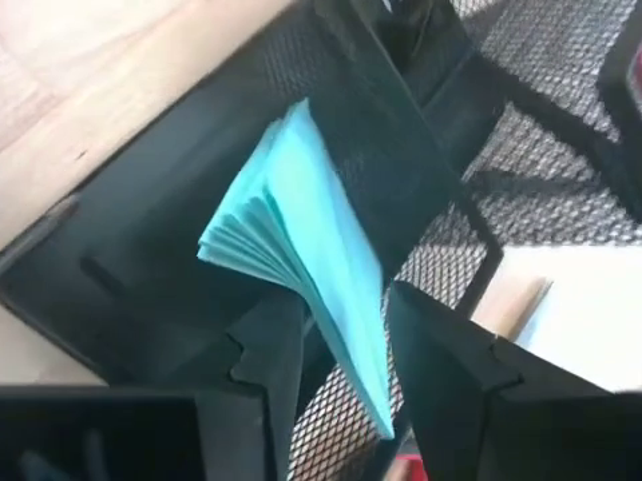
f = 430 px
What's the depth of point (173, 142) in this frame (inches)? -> It's about 5.2 in away.
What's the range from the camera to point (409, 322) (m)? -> 0.090 m, roughly.
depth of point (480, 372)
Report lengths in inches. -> About 2.6 in from the camera.
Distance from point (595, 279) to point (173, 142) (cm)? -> Around 29.1 cm.
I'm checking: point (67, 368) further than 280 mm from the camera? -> no
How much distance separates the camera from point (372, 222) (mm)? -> Maybe 158 mm.
